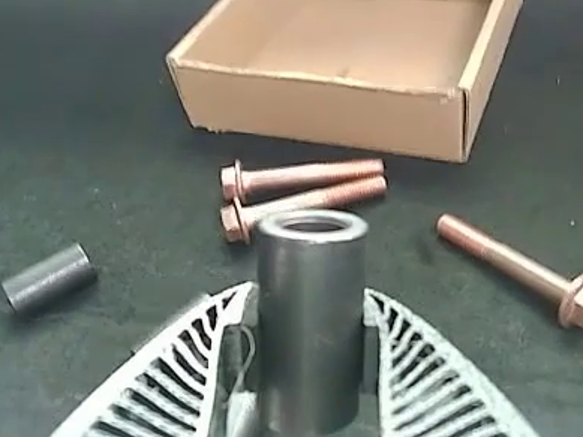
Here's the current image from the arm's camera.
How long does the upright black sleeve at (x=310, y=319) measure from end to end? about 1.6 inches
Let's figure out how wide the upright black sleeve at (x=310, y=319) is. about 0.7 inches
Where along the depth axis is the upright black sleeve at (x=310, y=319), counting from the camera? about 4.7 inches
